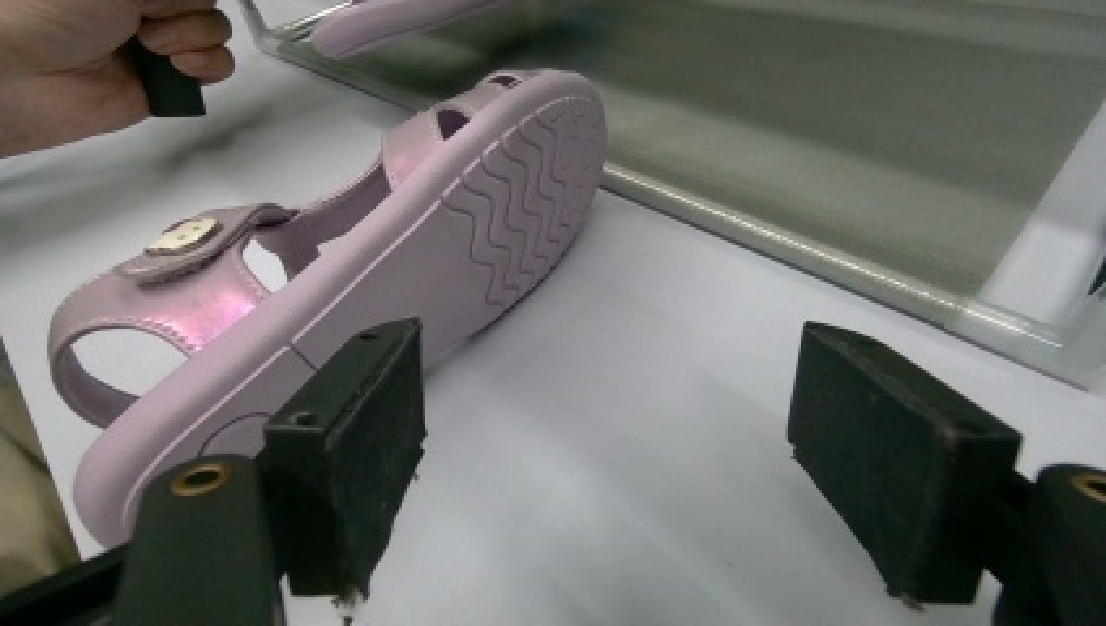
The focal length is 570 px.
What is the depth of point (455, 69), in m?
0.34
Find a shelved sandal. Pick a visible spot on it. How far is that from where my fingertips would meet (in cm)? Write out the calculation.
Where the fingertips would meet: at (597, 345), depth ≈ 11.2 cm
Shelved sandal: at (449, 228), depth ≈ 14.0 cm
Forward = object depth − fingertip depth = 14.0 − 11.2 = 2.8 cm
Right of the fingertips ≈ -3.4 cm
Down from the fingertips ≈ -2.7 cm
Straight-line distance = √(forward² + right² + down²) = √(2.8² + (-3.4)² + (-2.7)²) = 5.2 cm
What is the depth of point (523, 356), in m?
0.18
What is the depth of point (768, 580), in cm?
12.5
